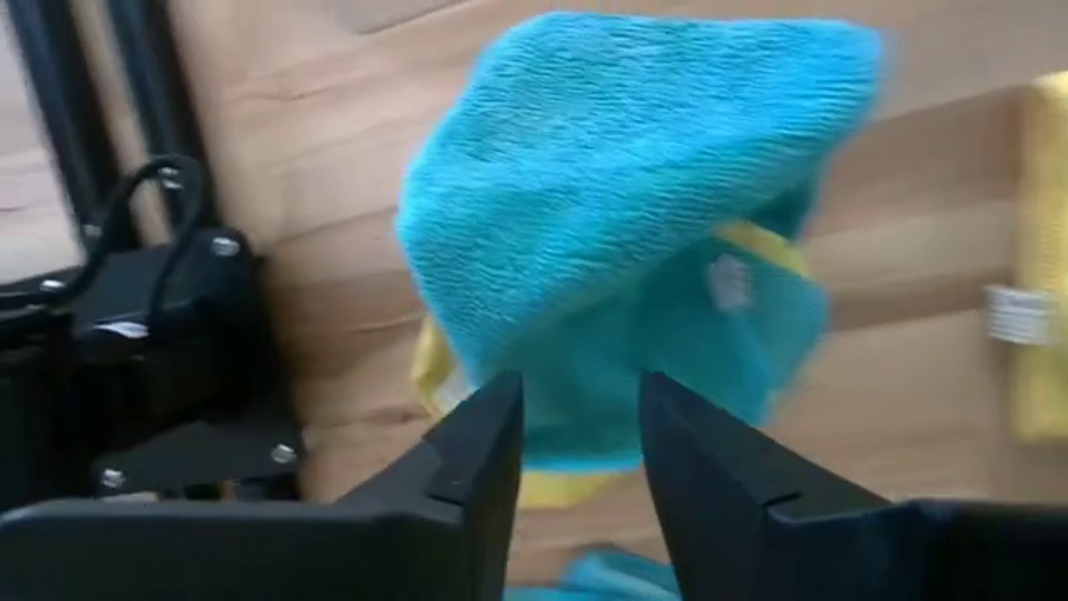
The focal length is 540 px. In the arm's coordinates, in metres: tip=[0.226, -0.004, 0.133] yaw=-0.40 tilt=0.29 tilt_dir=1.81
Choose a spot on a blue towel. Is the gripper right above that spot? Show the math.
Blue towel: pixel (626, 184)
Going straight down, the gripper lands at: (606, 341)
Error right in the image ≈ 0.006 m
Error up in the image ≈ 0.048 m
Image right, in the arm's axes = (cos(yaw), sin(yaw)) = (cos(-0.40), sin(-0.40)) = (0.921, -0.389)
Image up, in the arm's axes = (-sin(yaw), cos(yaw)) = (0.389, 0.921)
Move = error right * image right + error up * image up = 0.006 * (0.921, -0.389) + 0.048 * (0.389, 0.921) = (0.024, 0.042) m
Target = tip + move = (0.226, -0.004) + (0.024, 0.042) = (0.250, 0.038) m
Length of the move = sqrt(0.024^2 + 0.042^2) = 0.048 m
Lined up (within 0.02 m)? 0.048 >= 0.02, so no
